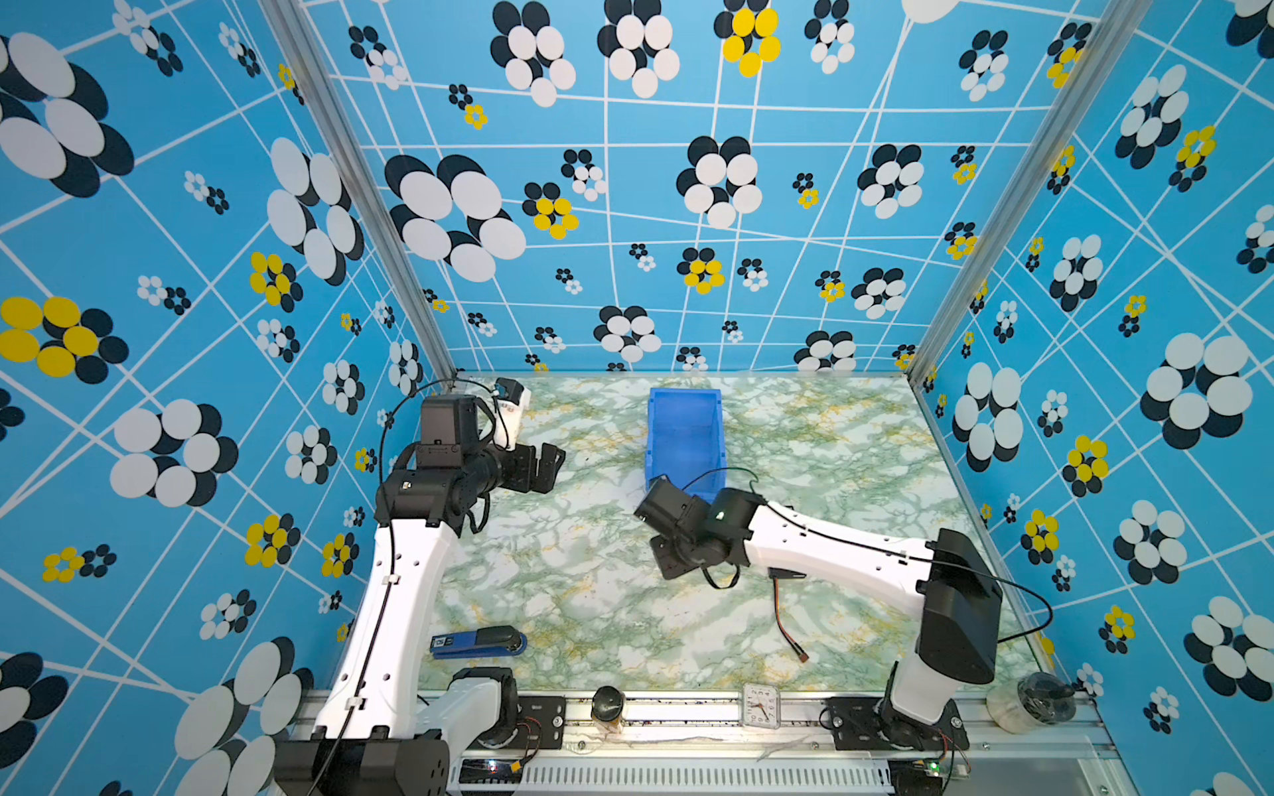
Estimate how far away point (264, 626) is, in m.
0.684
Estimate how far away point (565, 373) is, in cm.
122.8
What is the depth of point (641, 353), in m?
1.224
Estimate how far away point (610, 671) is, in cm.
80.3
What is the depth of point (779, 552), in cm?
53.2
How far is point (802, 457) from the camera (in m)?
1.069
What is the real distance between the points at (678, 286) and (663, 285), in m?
0.033
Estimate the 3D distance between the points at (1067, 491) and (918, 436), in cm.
31.6
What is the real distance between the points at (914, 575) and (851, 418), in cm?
73.3
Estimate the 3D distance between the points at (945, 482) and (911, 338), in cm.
36.0
